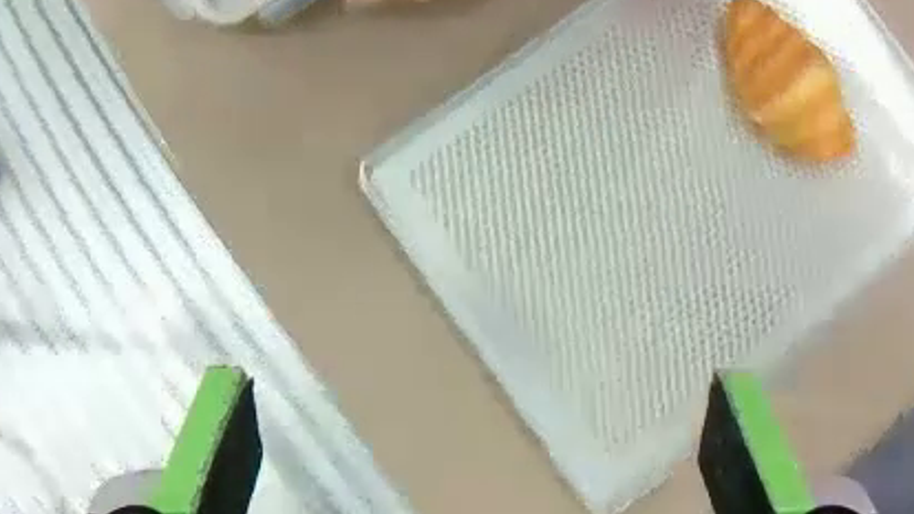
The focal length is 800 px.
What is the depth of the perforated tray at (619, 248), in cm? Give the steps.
Physical size: about 29.9 cm
Opposite edges: (558, 27), (794, 343)
Size in the image = sqrt((794 - 558)^2 + (343 - 27)^2) = 394 px
Depth = focal length * physical size / size in the image = 800 * 29.9 / 394 = 60.7 cm
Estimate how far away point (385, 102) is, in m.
0.59
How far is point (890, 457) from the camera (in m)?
1.40
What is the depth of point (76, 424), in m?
0.68
